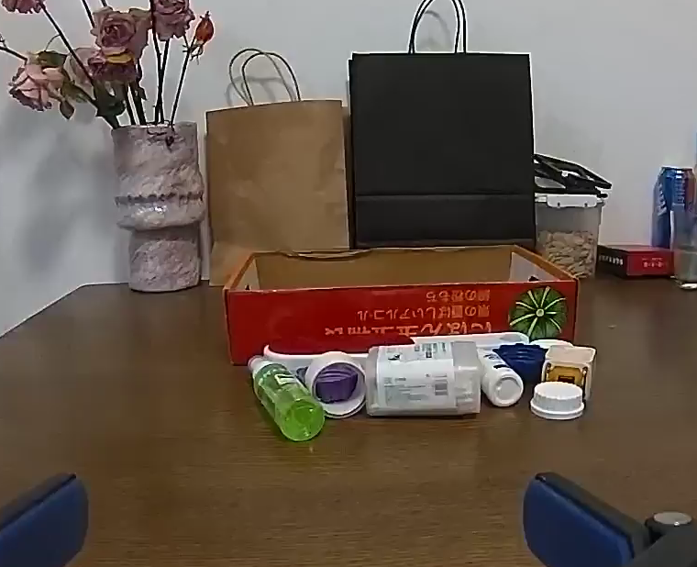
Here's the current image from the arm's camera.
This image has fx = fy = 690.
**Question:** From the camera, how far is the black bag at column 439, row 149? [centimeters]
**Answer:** Roughly 93.0 centimeters.

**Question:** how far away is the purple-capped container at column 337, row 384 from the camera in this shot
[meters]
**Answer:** 0.499 meters from the camera.

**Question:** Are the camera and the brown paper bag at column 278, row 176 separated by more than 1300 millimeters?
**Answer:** No

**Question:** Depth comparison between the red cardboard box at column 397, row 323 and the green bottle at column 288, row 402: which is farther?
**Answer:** The more distant is the red cardboard box.

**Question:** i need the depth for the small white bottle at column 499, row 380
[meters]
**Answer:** Maybe 0.503 meters.

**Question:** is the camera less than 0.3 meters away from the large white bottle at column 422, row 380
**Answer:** No

